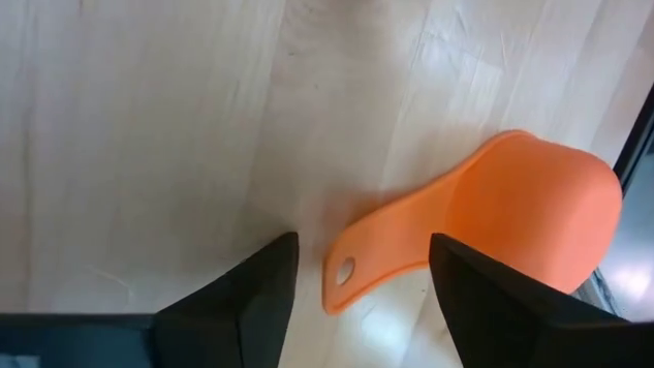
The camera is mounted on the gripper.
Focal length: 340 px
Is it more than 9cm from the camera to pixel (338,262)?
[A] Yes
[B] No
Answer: A
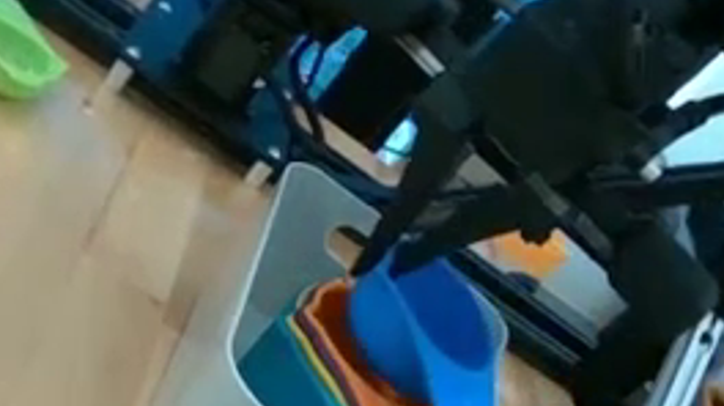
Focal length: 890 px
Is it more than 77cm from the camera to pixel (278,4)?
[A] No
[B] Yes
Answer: A
